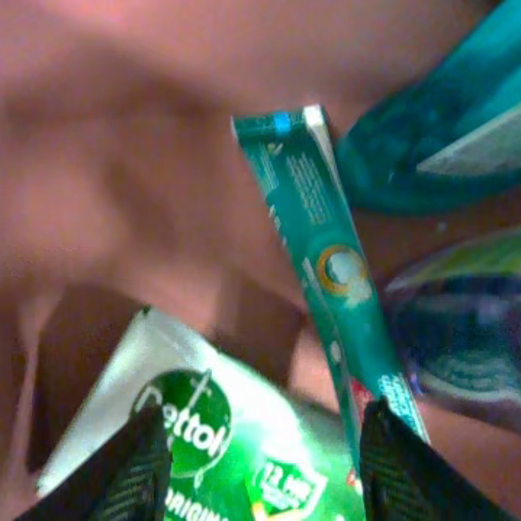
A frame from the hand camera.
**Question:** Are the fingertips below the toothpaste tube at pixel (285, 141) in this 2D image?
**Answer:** Yes.

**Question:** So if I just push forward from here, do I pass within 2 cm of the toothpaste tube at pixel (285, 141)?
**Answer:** No.

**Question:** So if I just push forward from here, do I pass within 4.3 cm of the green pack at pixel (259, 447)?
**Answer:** Yes.

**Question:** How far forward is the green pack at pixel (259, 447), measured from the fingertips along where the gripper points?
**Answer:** 0.9 in or so.

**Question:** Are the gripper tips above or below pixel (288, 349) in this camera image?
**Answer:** The gripper tips appear below pixel (288, 349) in the camera image.

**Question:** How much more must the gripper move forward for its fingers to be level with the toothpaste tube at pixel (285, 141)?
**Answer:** Still 3.7 in.

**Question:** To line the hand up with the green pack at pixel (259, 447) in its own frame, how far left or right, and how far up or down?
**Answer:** You'd move 0.1 in left and 1.2 in down.

